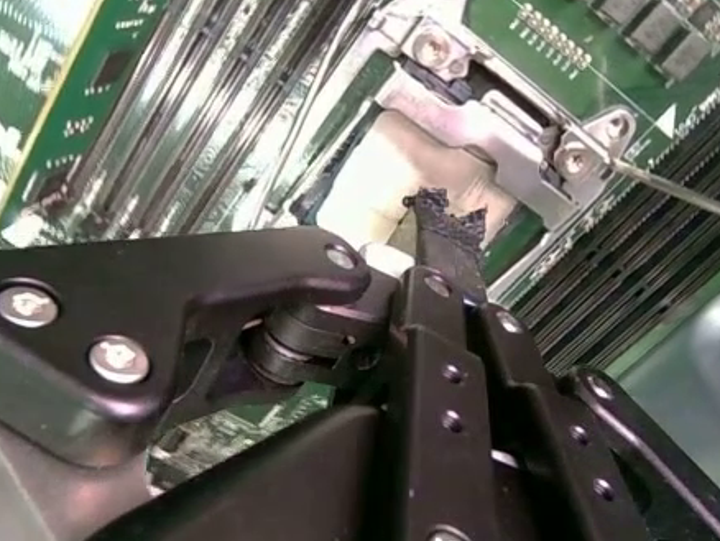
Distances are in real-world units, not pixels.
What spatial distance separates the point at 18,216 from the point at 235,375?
8.5 cm

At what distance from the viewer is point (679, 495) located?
0.320 feet

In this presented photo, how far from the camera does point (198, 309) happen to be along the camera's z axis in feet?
0.285

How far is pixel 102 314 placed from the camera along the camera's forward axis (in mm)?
76

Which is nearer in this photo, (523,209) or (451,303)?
(451,303)

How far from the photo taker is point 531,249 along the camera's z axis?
18.2 centimetres

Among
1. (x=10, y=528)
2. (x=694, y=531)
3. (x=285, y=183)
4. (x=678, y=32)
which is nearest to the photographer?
(x=10, y=528)

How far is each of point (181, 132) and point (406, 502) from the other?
127 mm

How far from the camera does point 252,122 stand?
0.544 ft

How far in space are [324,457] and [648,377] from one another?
15.4cm

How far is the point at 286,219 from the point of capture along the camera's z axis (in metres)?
0.176

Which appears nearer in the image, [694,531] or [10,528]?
[10,528]

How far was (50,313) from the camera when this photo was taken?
0.072 m

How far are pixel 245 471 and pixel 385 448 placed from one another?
0.058 feet

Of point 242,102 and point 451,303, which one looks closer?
point 451,303

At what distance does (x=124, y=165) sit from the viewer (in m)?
0.171

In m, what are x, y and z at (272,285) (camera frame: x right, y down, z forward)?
(-0.013, 0.002, 0.098)

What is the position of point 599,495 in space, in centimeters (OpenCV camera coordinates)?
(3.0, 2.8, 8.0)

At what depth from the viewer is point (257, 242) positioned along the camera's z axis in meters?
0.106

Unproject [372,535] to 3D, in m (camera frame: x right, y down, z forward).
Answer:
(0.001, 0.027, 0.066)

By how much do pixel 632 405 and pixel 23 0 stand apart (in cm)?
16.0

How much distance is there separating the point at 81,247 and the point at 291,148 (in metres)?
0.091

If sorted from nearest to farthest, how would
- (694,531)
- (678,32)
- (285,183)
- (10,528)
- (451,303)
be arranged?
(10,528), (694,531), (451,303), (678,32), (285,183)
